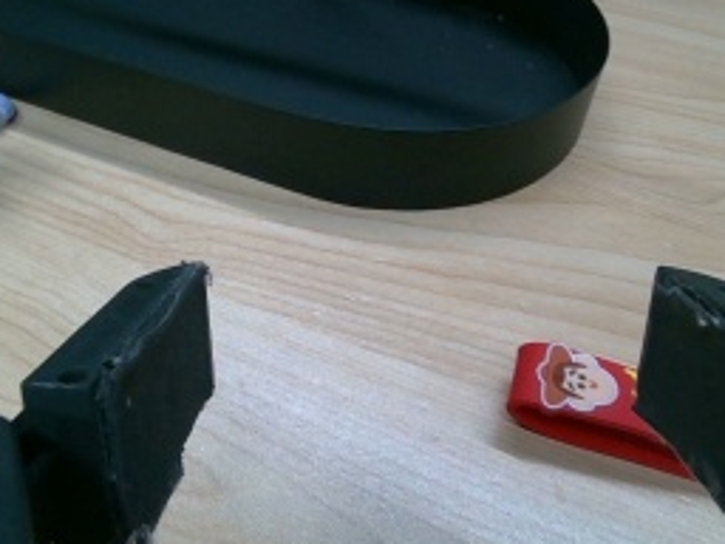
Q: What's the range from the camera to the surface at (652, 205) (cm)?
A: That's 20.1 cm.
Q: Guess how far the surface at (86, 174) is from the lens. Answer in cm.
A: Looks like 20.1 cm.
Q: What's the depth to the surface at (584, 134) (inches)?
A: The depth is 8.9 in.
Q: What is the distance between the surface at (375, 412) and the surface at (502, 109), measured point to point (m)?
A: Around 0.140 m, point to point.
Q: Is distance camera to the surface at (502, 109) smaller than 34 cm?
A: yes
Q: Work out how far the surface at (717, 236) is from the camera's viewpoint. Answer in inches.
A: Its depth is about 7.5 in.
